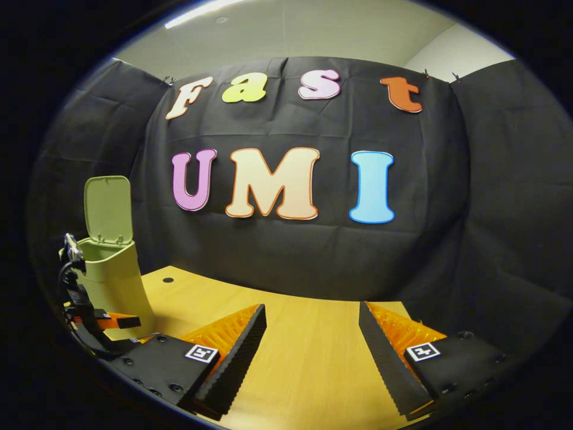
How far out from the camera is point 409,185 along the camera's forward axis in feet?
1.88

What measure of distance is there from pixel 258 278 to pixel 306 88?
0.94 meters

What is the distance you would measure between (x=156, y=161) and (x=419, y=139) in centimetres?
121.6

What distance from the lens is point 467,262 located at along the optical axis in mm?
474

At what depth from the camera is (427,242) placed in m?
0.56

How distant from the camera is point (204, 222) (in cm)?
77.0

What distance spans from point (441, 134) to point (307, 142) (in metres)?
0.53

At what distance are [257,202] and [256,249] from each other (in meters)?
0.20

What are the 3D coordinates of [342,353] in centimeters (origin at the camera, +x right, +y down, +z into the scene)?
(12.0, 36.2, 33.4)

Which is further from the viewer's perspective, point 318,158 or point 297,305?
point 318,158

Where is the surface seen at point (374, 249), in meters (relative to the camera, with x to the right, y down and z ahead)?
(0.294, 0.126, 0.602)

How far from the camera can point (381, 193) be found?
23.60 inches

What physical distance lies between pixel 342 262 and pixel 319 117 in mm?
624

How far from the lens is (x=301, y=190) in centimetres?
66.8

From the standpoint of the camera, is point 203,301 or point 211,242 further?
point 211,242

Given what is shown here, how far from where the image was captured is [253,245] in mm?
714

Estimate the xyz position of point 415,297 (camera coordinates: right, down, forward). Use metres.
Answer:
(0.498, 0.355, 0.582)

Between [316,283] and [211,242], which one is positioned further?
[211,242]

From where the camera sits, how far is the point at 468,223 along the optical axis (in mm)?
487

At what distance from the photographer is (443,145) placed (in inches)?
20.33

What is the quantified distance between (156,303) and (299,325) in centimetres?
49.4
